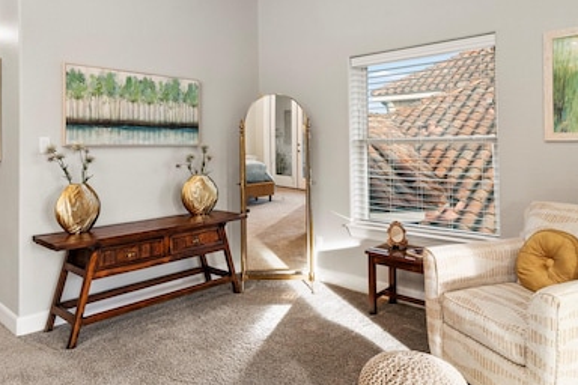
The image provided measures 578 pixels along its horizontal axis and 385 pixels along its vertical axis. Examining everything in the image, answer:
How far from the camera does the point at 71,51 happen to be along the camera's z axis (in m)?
3.22

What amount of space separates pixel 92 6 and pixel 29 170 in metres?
1.28

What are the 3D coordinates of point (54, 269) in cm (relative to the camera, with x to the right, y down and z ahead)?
(-162, 53, 327)

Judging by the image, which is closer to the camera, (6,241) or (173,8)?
(6,241)

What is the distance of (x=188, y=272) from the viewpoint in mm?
3790

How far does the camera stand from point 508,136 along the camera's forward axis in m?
3.23

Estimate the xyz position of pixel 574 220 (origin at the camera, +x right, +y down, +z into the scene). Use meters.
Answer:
(1.51, 0.14, 2.70)

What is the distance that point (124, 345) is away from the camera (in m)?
2.99

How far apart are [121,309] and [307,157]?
6.51ft

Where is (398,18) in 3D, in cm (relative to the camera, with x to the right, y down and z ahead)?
(84, -135, 367)

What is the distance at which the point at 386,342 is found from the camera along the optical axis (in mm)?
3099

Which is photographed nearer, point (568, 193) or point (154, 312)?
point (568, 193)

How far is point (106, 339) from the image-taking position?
3065mm

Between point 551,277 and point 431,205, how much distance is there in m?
1.20

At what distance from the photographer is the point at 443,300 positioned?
2.61 m

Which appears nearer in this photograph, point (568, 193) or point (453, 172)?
point (568, 193)

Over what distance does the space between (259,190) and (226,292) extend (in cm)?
93

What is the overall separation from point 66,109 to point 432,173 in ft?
8.84

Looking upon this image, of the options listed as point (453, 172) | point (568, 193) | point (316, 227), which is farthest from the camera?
point (316, 227)

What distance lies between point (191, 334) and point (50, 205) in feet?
4.26

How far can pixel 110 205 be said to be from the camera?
3.52 meters

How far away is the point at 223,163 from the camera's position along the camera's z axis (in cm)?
436

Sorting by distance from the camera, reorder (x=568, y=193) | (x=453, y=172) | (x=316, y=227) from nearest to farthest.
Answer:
(x=568, y=193), (x=453, y=172), (x=316, y=227)
